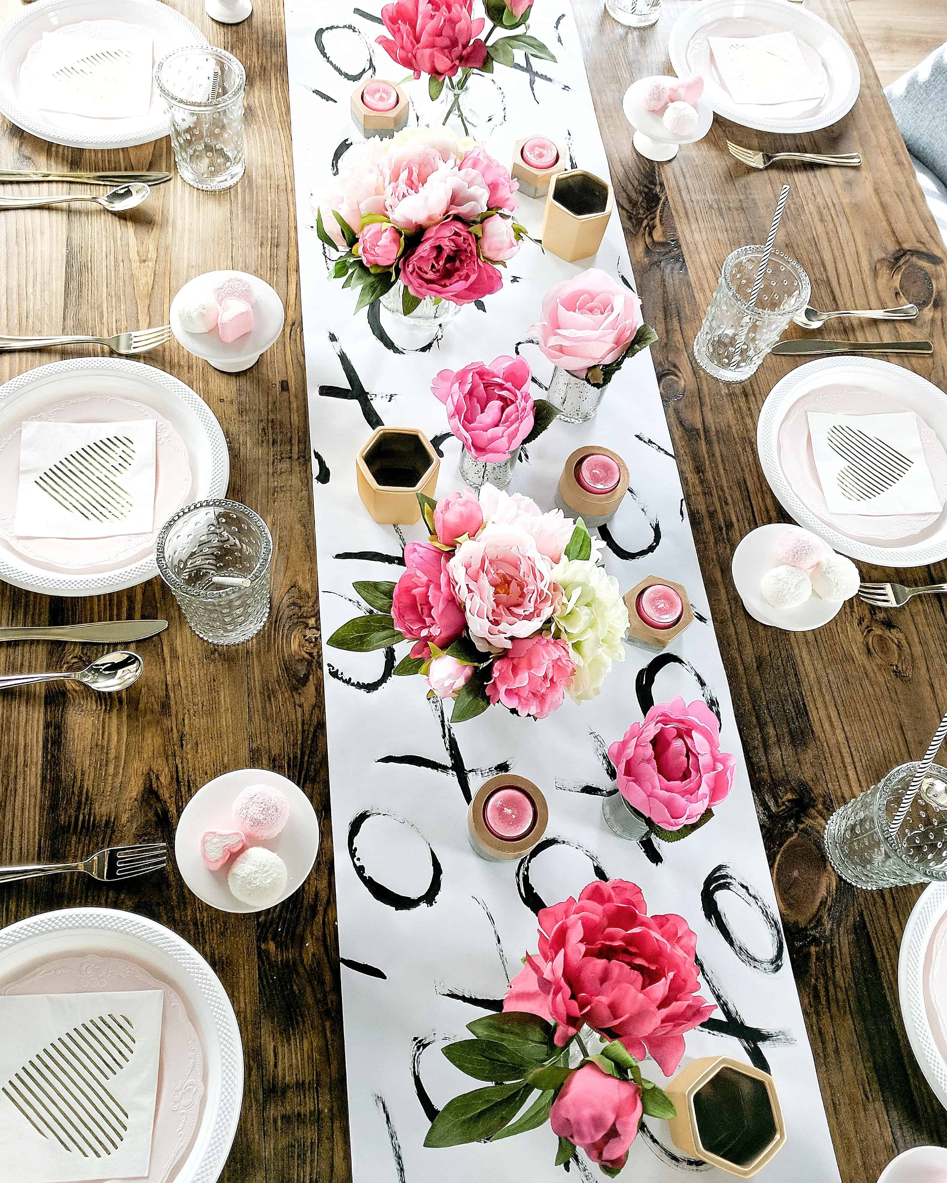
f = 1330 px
Can you estimate how wide the clear glass tumbler at 218,568 actually is in m?
0.1 m.
the small white bowl at 754,572 how wide
(in m)
0.1 m.
how far is the silver fork at 809,156 from the white napkin at 85,479 in real life
(in m)
0.9 m.
length the silver knife at 850,347 please
(in m)
0.2 m.
Can you tell me whether the silver fork at 809,156 or the white napkin at 85,479 is closer to the camera?
The white napkin.
